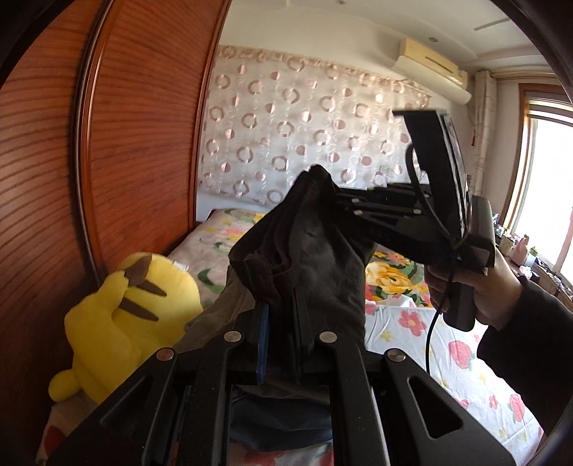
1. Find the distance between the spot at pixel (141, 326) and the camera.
33.3 cm
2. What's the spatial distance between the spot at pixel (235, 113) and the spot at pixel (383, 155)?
141.4 cm
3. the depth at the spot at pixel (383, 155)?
181.9 cm
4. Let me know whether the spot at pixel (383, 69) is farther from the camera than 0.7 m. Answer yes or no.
yes
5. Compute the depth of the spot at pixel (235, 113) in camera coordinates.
172.6 cm
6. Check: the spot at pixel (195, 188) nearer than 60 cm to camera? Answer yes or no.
no
